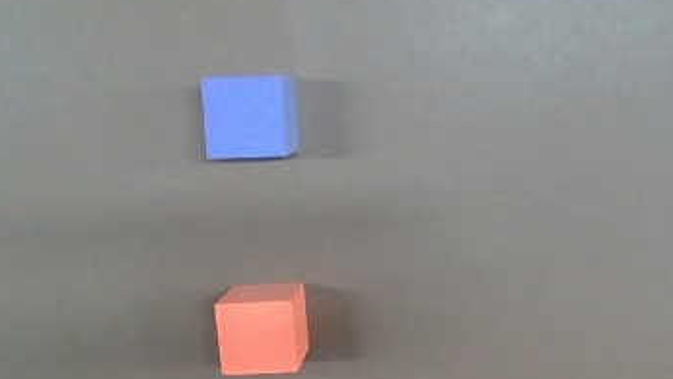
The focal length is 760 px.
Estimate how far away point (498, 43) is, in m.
0.604
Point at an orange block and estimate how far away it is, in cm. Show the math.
Pixel: (263, 319)
Edges: (259, 284), (264, 372)
Size in pixels = sqrt((264 - 259)^2 + (372 - 284)^2) = 88 px
Physical size ≈ 7.3 cm
Distance from the camera = focal length * physical size / size in pixels = 760 * 7.3 / 88 = 63.0 cm
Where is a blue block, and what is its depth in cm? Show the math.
Pixel: (249, 111)
Edges: (204, 119), (294, 116)
Size in pixels = sqrt((294 - 204)^2 + (119 - 116)^2) = 90 px
Physical size ≈ 6.6 cm
Distance from the camera = focal length * physical size / size in pixels = 760 * 6.6 / 90 = 55.7 cm
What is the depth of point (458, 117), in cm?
61.7
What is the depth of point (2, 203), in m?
0.634
